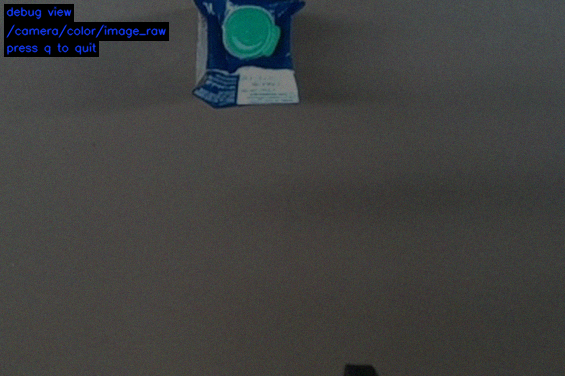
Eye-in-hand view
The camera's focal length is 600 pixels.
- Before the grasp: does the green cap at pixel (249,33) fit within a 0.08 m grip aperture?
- yes
